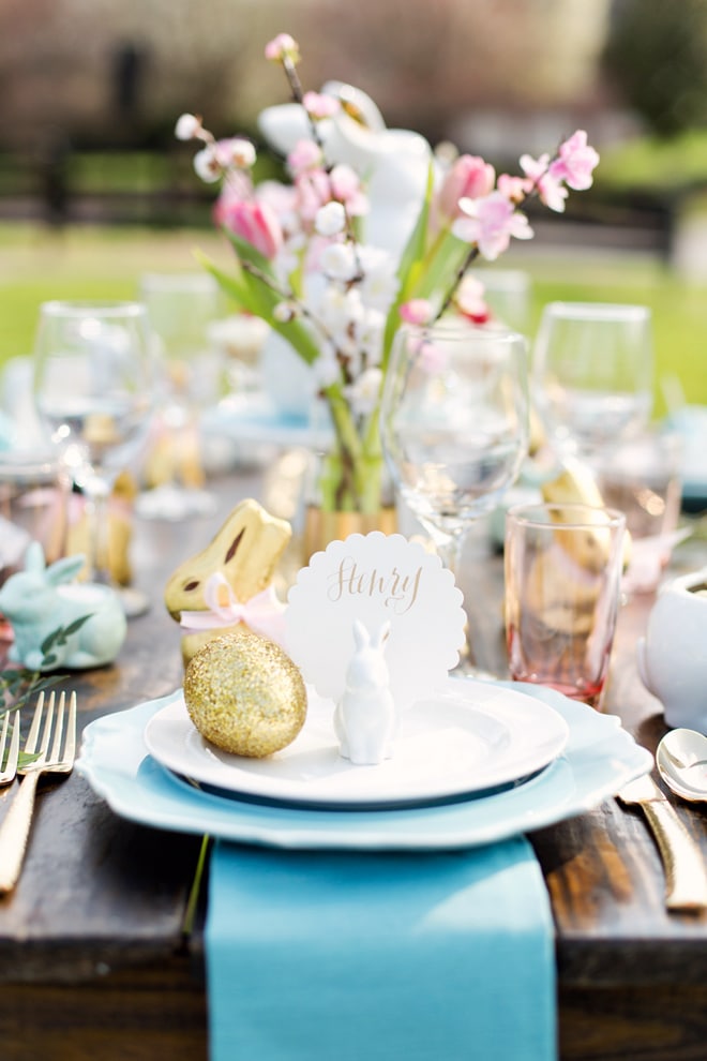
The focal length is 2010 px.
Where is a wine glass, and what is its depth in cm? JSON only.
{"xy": [453, 424], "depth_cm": 130.1}
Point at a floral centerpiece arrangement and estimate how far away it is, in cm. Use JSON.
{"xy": [362, 245], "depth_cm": 137.0}
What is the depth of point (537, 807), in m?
0.945
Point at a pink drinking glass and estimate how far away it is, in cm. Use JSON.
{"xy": [562, 596], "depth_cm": 117.0}
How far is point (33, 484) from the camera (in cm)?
133.6
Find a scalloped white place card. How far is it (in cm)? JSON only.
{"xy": [375, 601], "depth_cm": 106.4}
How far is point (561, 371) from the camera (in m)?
1.531
